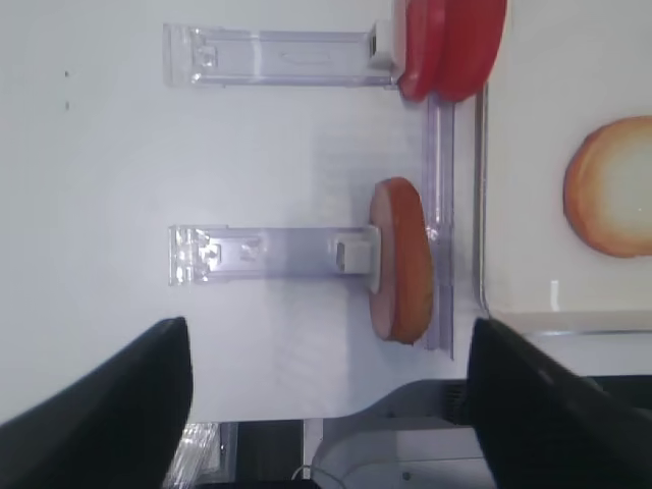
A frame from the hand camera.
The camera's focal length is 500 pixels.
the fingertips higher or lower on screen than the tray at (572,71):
Lower.
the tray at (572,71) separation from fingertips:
30.4 cm.
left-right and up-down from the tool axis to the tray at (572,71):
Right 16.7 cm / up 4.0 cm.
